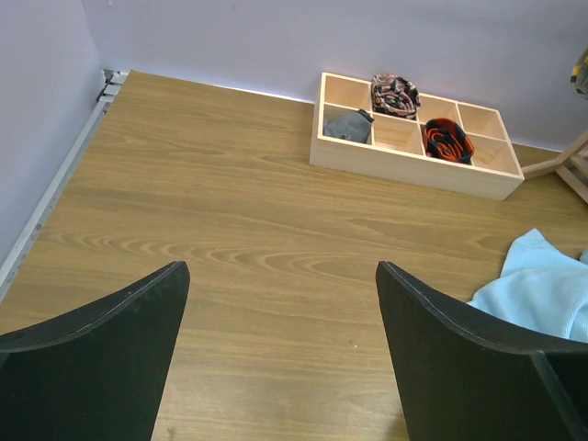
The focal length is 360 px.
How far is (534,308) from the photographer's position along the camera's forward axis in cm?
40.7

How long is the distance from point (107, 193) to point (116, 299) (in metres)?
0.39

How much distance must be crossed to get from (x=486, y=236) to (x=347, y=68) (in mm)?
332

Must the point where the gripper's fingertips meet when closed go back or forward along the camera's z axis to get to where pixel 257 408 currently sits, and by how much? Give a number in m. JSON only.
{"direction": "forward", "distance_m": 0.190}

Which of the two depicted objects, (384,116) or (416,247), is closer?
(416,247)

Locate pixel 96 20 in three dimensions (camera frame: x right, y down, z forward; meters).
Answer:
(-0.293, -0.300, 0.522)

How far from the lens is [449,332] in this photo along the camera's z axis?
0.263 ft

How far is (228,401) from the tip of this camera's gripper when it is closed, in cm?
24.7

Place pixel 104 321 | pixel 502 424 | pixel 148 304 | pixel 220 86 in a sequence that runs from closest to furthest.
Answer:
1. pixel 502 424
2. pixel 104 321
3. pixel 148 304
4. pixel 220 86

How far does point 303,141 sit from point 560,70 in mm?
418

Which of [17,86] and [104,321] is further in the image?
[17,86]

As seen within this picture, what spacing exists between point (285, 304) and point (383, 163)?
9.84 inches

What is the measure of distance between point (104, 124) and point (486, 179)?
55.6 centimetres

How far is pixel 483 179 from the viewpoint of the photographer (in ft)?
1.72

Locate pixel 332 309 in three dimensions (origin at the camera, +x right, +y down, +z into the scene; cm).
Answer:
(4.1, 9.6, 40.9)

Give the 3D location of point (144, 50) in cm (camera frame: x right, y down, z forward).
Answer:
(-23.7, -27.3, 55.6)

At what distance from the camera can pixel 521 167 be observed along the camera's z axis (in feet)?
1.88

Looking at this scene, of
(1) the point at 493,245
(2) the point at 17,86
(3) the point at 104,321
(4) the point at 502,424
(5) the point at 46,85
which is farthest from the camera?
(1) the point at 493,245

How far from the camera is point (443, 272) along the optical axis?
463mm

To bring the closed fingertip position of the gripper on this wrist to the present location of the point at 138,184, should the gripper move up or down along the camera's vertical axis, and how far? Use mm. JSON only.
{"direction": "up", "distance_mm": 71}

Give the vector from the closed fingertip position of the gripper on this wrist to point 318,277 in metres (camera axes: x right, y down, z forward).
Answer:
(0.032, 0.043, 0.280)

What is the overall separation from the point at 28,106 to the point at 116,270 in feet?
0.74

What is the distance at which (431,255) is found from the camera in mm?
475

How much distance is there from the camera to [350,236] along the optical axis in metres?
0.47

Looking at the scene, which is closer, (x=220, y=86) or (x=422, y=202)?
(x=422, y=202)

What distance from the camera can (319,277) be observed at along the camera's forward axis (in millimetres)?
429

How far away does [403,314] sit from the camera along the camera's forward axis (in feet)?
0.38
